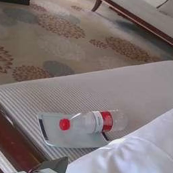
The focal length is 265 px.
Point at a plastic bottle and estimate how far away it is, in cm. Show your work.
Position in the image: (86, 123)
Endpoints: (92, 111), (93, 132)
Apparent size = sqrt((93 - 92)^2 + (132 - 111)^2) = 21 px
Real size: about 5.9 cm
Distance = focal length * real size / apparent size = 265 * 5.9 / 21 = 74.5 cm
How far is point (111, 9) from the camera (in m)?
4.301
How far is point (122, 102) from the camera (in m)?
1.019
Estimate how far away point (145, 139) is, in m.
0.500
